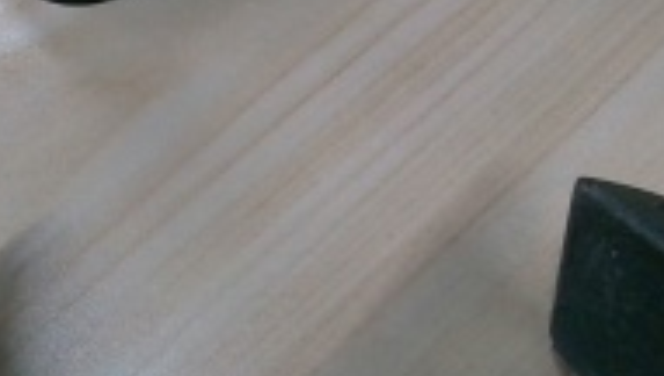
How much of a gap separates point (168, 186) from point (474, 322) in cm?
4.8

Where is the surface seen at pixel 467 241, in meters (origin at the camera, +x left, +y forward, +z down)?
(-0.019, 0.116, 0.008)

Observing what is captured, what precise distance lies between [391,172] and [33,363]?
6.0 cm

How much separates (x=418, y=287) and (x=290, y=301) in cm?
1.9

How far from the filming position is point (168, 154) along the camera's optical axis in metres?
0.11

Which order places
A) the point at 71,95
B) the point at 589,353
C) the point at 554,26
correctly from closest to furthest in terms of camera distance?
1. the point at 589,353
2. the point at 71,95
3. the point at 554,26

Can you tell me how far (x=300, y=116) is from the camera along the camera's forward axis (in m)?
0.12

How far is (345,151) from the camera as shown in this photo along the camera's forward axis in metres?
0.12

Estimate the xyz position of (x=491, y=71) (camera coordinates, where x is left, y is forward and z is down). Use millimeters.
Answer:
(-26, 132, -19)

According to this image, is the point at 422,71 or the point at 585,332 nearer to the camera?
the point at 585,332

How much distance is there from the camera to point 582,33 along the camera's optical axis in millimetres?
138

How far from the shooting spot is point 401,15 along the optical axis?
134 millimetres

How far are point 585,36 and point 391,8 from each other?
3.3 centimetres

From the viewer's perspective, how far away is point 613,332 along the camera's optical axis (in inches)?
3.42

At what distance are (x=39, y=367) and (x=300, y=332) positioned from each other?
3.6 centimetres

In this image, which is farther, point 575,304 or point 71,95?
point 71,95

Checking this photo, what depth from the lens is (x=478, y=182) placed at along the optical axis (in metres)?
0.12

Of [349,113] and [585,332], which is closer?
[585,332]

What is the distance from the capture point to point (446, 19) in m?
0.14

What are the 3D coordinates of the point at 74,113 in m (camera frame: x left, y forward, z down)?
(0.041, 0.115, -0.012)

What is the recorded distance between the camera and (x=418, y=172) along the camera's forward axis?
0.394ft

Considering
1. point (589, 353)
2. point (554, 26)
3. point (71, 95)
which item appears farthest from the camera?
point (554, 26)
